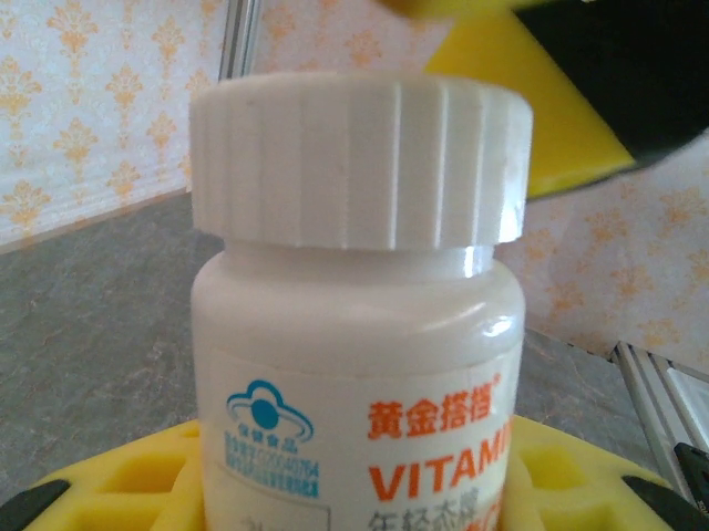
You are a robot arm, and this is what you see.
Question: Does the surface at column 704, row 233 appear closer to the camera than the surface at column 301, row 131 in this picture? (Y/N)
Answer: N

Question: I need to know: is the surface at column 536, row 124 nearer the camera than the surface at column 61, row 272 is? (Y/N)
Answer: Y

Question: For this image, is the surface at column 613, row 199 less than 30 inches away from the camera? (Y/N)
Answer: Y

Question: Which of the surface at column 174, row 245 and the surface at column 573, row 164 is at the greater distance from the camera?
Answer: the surface at column 174, row 245

